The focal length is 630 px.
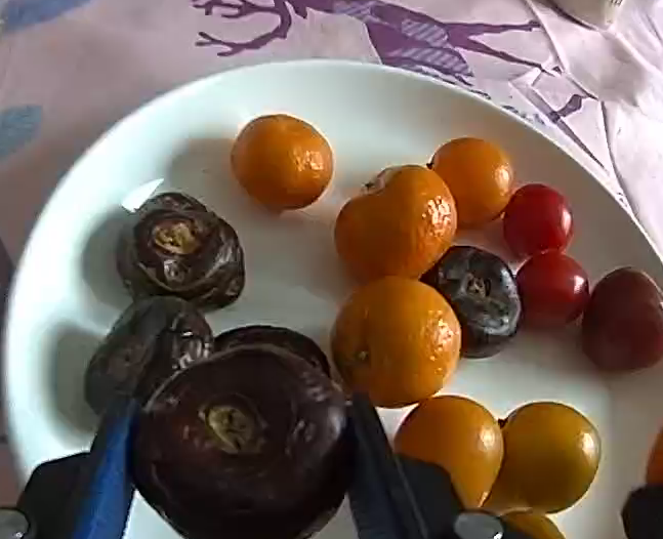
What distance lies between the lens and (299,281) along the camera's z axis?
0.744 ft

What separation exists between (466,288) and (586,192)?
92 millimetres

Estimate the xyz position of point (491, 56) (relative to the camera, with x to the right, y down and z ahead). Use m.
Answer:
(0.098, -0.125, 0.354)

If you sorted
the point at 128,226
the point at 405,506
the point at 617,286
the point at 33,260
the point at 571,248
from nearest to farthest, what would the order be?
the point at 405,506
the point at 33,260
the point at 128,226
the point at 617,286
the point at 571,248

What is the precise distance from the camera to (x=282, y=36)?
1.023 feet

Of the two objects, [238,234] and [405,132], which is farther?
[405,132]

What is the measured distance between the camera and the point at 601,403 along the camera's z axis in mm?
233

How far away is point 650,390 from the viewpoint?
230 mm

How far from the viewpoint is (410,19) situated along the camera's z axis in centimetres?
35.7

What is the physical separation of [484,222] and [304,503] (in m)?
0.17

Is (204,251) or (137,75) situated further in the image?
(137,75)

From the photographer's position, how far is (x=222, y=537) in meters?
0.10

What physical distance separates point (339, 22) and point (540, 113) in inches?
4.82

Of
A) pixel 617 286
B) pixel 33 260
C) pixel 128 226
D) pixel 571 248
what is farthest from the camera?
pixel 571 248

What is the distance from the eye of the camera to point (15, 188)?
0.729 feet

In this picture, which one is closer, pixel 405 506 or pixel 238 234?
pixel 405 506

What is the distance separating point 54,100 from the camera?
25.1cm

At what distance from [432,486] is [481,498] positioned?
0.09 metres

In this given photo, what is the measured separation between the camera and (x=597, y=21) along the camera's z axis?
1.403 ft

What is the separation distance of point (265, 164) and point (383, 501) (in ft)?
0.50

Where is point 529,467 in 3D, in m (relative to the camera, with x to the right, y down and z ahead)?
(0.062, 0.060, 0.181)

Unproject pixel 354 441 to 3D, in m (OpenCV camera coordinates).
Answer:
(0.005, 0.031, 0.110)

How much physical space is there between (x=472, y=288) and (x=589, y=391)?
71mm
